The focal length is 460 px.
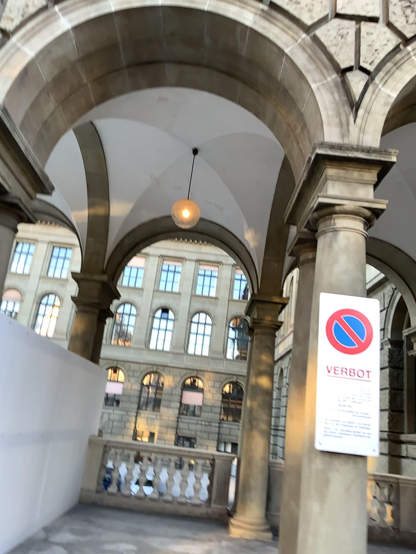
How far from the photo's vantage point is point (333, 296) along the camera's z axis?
3164mm

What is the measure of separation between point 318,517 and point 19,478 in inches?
118

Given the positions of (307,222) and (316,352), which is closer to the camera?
(316,352)

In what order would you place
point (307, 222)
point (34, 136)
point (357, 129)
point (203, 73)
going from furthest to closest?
point (203, 73) → point (34, 136) → point (307, 222) → point (357, 129)

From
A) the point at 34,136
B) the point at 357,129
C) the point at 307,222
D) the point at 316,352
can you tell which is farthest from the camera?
the point at 34,136

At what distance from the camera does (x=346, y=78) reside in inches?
146

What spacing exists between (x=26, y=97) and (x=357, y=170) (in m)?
2.80

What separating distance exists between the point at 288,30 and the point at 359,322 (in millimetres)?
2494

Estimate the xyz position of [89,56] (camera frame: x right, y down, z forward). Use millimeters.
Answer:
(-1107, -2012, 4309)

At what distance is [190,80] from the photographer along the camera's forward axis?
484 centimetres

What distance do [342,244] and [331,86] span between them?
4.42 ft

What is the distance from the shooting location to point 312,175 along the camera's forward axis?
382cm

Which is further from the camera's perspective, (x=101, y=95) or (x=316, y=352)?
(x=101, y=95)

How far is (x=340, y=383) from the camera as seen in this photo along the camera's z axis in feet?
9.77

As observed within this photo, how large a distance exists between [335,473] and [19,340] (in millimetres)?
3004

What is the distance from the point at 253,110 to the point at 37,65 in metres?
2.13

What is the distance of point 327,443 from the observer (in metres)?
2.87

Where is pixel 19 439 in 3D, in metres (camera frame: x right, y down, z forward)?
(-1.79, 1.61, 4.40)

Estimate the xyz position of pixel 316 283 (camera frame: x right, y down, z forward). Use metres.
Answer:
(0.84, 0.09, 3.53)

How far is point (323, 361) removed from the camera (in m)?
3.04

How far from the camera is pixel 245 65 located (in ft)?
14.3

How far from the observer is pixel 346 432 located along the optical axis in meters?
2.89

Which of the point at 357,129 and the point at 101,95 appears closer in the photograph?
the point at 357,129
